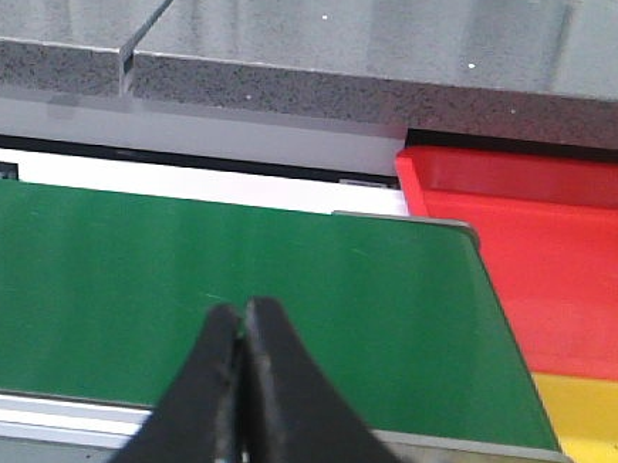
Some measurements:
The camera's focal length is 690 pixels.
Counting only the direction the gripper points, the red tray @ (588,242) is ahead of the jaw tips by 0.342 m.
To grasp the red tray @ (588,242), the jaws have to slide right.
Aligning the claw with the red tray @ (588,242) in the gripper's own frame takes 0.245 m right and 0.152 m down.
